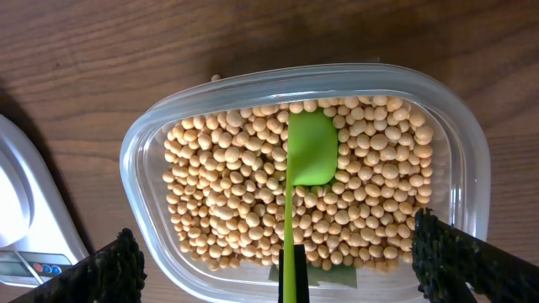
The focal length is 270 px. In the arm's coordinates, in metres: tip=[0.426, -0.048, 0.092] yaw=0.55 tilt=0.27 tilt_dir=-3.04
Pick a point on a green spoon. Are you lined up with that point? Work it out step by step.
Green spoon: at (312, 167)
Going straight down, the gripper lands at: (291, 187)
Error right in the image ~ 0.009 m
Error up in the image ~ 0.013 m
Image right, in the arm's axes = (cos(yaw), sin(yaw)) = (cos(0.55), sin(0.55)) = (0.853, 0.523)
Image up, in the arm's axes = (-sin(yaw), cos(yaw)) = (-0.523, 0.853)
Move = error right * image right + error up * image up = 0.009 * (0.853, 0.523) + 0.013 * (-0.523, 0.853) = (0.001, 0.016) m
Goal = tip + move = (0.426, -0.048) + (0.001, 0.016) = (0.427, -0.032) m
Length of the move = sqrt(0.001**2 + 0.016**2) = 0.016 m
Lined up (within 0.02 m)? 0.016 < 0.02, so yes
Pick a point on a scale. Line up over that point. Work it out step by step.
Scale: at (42, 247)
Going straight down, the gripper lands at: (291, 187)
Error right in the image ~ -0.253 m
Error up in the image ~ -0.115 m
Image right, in the arm's axes = (cos(yaw), sin(yaw)) = (cos(0.55), sin(0.55)) = (0.853, 0.523)
Image up, in the arm's axes = (-sin(yaw), cos(yaw)) = (-0.523, 0.853)
Move = error right * image right + error up * image up = -0.253 * (0.853, 0.523) + (-0.115) * (-0.523, 0.853) = (-0.156, -0.230) m
Goal = tip + move = (0.426, -0.048) + (-0.156, -0.230) = (0.270, -0.278) m
Length of the move = sqrt((-0.156)**2 + (-0.230)**2) = 0.278 m
Lined up already (within 0.02 m)? 0.278 >= 0.02, so no
